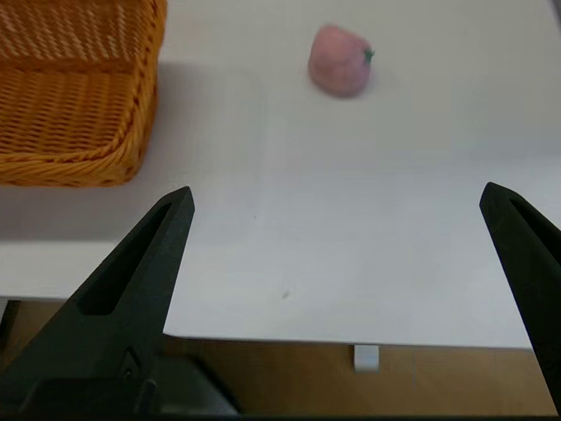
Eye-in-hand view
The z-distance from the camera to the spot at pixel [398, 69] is thirty-seven centimetres.
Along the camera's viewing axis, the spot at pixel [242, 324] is twenty-eight centimetres out.
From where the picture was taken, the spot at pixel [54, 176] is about twenty-eight centimetres away.
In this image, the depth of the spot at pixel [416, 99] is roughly thirty-six centimetres.
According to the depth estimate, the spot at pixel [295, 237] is thirty centimetres from the camera.
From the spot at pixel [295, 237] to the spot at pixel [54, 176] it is eighteen centimetres.
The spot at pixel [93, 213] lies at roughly thirty-two centimetres from the camera.
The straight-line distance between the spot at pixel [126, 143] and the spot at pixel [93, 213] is eight centimetres.
